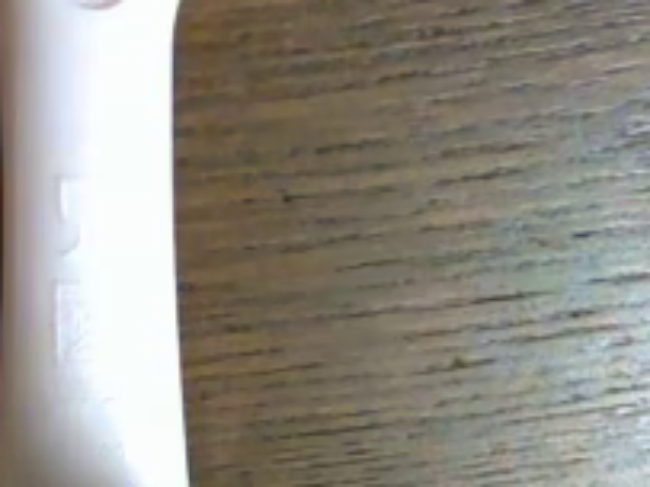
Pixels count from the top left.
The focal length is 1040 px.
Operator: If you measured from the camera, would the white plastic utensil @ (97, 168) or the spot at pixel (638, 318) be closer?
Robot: white plastic utensil @ (97, 168)
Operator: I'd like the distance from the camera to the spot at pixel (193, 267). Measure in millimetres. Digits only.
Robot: 84
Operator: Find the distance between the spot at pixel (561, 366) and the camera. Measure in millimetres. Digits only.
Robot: 98
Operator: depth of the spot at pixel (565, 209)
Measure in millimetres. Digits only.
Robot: 92
